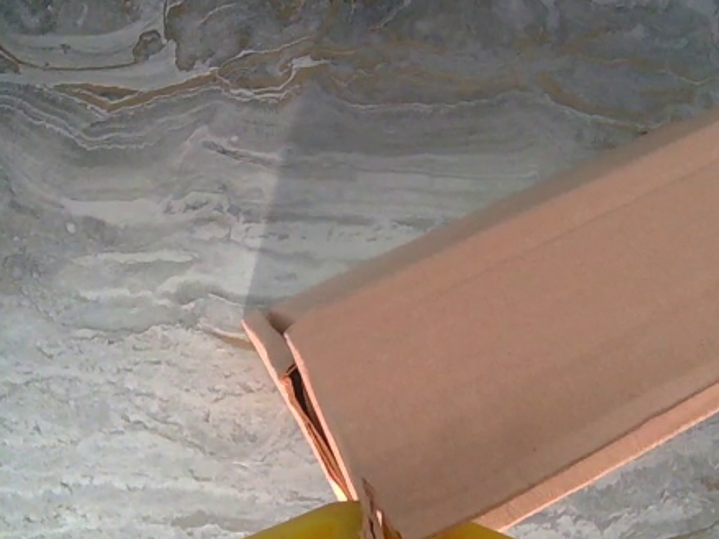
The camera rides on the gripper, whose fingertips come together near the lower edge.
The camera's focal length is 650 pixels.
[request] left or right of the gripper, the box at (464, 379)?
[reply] right
